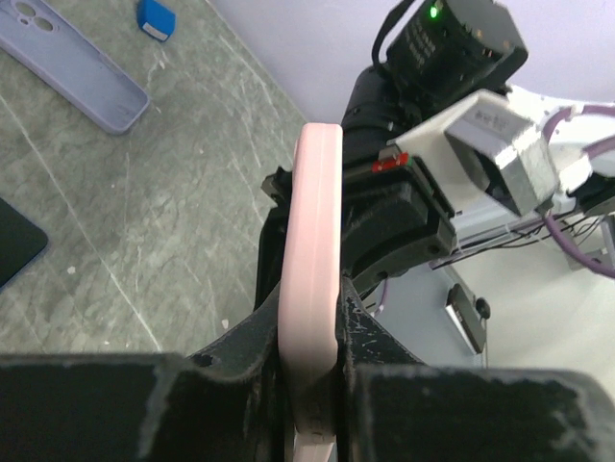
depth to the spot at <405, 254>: 221mm.
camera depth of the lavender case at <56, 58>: 429mm.
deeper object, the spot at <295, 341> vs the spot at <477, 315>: The spot at <477, 315>.
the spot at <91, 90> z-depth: 443mm.
